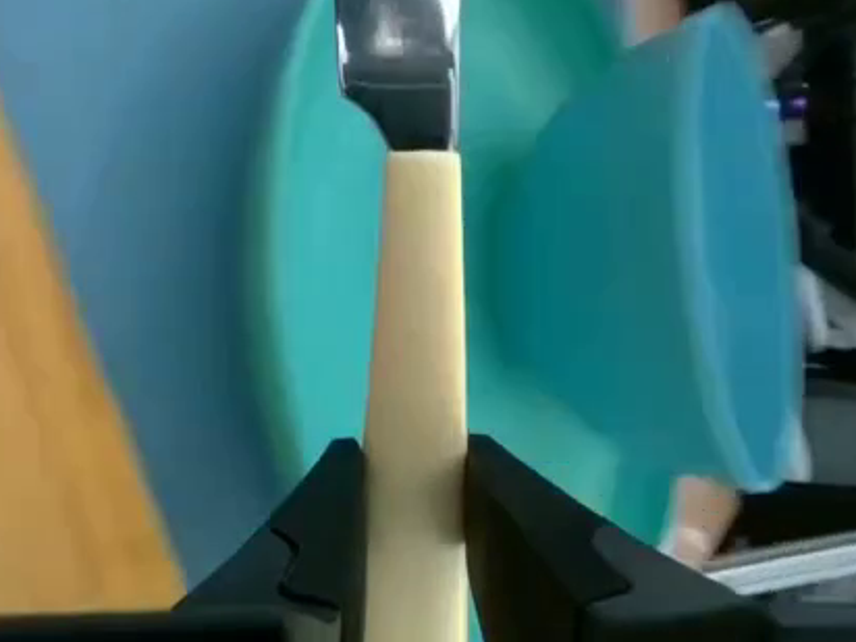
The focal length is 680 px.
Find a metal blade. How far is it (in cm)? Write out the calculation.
Pixel: (399, 46)
Endpoints: (337, 57), (456, 57)
Size in pixels = 456 − 337 = 119 px
Physical size ≈ 1.8 cm
Depth = focal length × physical size / size in pixels = 680 × 1.8 / 119 = 10.3 cm
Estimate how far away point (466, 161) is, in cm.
23.9
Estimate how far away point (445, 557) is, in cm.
9.5
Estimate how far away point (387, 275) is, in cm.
10.2
